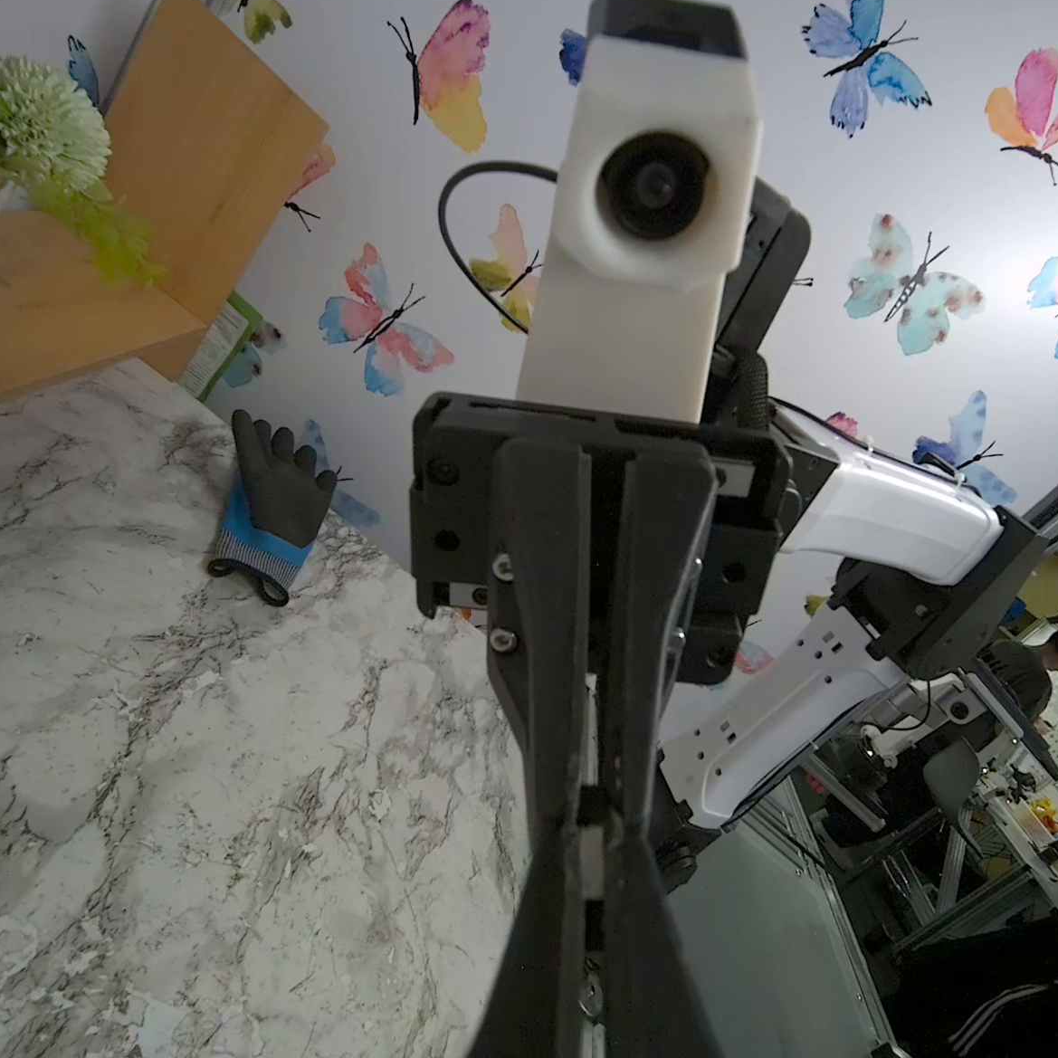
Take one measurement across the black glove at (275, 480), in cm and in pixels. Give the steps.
True size ≈ 9.7 cm
Endpoints: (239, 464), (330, 504)
Size in pixels = √((330 − 239)² + (504 − 464)²) = 99 px
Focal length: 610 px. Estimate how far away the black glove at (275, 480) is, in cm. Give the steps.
Depth = focal length × true size ÷ size in pixels = 610 × 9.7 ÷ 99 = 59.8 cm
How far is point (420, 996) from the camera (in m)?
0.396
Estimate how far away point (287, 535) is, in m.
0.586
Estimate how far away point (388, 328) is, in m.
0.707
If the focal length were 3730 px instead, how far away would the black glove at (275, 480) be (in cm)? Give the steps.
Depth = focal length × true size ÷ size in pixels = 3730 × 9.7 ÷ 99 = 365.5 cm
